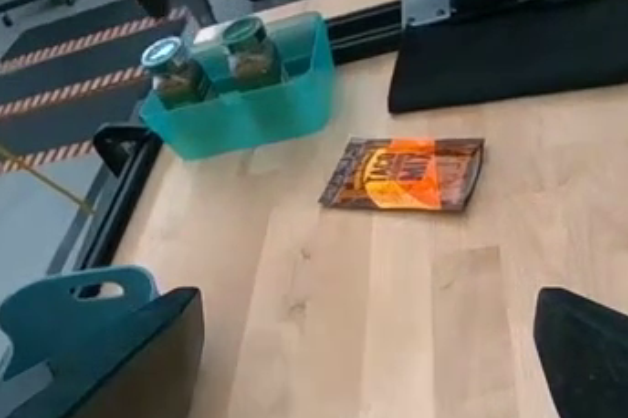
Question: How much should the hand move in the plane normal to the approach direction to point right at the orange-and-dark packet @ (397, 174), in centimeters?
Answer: right by 5.5, down by 7.5

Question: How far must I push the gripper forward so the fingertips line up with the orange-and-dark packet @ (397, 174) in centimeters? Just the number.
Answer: 36.9

